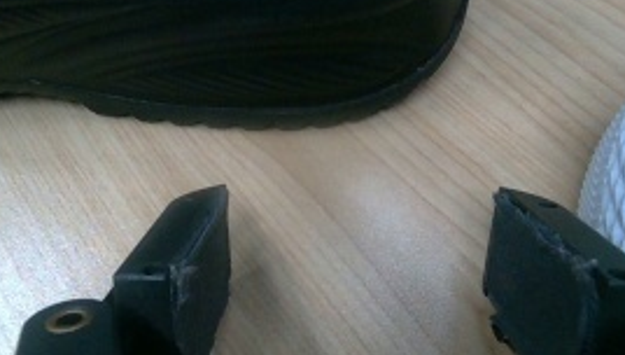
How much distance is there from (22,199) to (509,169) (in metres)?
0.118

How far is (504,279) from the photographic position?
8.5 centimetres

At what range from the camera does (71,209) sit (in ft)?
0.389

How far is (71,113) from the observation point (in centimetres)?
13.4

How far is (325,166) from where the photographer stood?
0.125 meters

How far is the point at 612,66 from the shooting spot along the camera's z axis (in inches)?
5.65

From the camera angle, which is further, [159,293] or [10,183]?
[10,183]

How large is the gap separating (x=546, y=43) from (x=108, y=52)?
119 mm

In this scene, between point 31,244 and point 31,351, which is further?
point 31,244

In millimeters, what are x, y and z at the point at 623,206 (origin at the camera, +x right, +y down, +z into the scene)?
(54, 5, 88)

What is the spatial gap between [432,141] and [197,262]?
0.078m

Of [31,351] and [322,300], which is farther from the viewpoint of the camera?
[322,300]

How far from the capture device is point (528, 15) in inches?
6.10

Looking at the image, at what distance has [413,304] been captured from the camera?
4.18 inches

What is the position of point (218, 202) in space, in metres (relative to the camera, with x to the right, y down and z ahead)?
(-0.016, 0.004, 0.087)

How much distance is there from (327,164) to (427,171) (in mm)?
24

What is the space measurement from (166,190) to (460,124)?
7.6 centimetres

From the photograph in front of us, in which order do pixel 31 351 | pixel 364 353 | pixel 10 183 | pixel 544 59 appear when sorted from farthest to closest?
pixel 544 59 → pixel 10 183 → pixel 364 353 → pixel 31 351

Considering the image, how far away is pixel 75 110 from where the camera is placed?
0.134 metres

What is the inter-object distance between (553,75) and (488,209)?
0.162 ft

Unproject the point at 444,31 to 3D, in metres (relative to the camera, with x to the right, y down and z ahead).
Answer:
(0.034, -0.038, 0.135)

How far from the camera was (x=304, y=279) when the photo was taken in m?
0.109

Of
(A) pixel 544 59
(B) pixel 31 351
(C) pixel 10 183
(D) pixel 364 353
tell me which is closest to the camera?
(B) pixel 31 351
